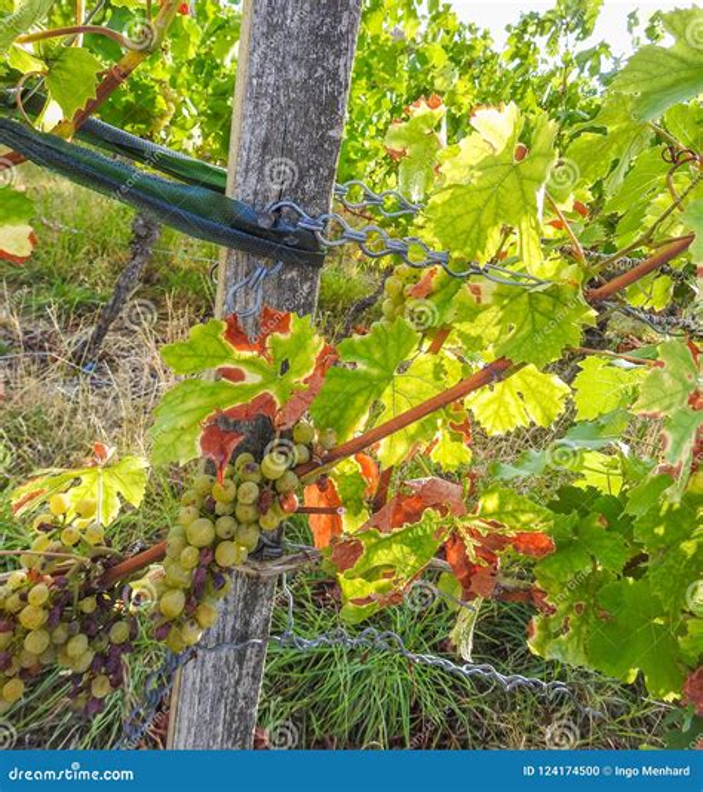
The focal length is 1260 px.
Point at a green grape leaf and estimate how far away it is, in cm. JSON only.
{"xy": [238, 386], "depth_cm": 77.7}
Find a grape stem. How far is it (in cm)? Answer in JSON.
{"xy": [417, 413], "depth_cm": 80.6}
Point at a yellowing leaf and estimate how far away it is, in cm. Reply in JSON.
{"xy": [494, 190], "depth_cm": 75.1}
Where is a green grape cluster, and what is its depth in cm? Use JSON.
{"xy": [226, 531], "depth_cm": 78.9}
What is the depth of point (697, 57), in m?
0.736
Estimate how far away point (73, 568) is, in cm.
80.5
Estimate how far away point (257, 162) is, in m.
0.813
